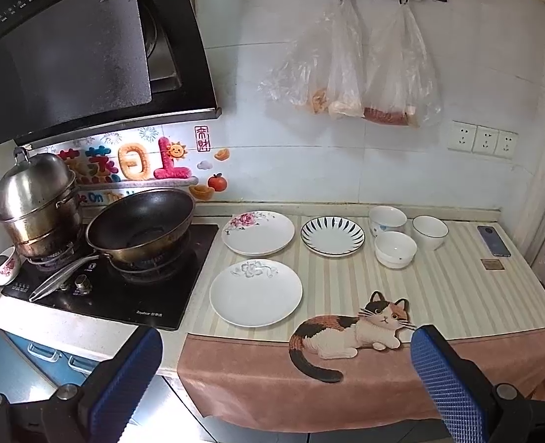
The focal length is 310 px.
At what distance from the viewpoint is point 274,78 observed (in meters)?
0.659

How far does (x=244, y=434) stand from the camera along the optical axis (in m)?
0.794

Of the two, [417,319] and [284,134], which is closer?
[417,319]

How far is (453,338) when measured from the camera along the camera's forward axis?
528 mm

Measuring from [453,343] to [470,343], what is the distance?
4.3 centimetres

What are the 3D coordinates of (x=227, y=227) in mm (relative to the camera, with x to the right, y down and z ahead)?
(-133, 17, 900)

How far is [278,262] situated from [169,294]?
27.7 cm

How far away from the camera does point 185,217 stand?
75.1cm

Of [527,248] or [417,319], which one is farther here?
[527,248]

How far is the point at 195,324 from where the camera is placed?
0.611m

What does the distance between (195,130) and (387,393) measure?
819 mm

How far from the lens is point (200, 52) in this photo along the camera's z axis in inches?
22.88

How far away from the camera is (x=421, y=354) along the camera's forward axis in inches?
4.00

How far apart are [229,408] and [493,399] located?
2.064 feet

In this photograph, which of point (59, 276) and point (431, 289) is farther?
point (431, 289)

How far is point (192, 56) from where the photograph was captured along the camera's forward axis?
1.941ft

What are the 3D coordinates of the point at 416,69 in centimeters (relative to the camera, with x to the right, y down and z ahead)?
(33.6, -36.4, 59.4)
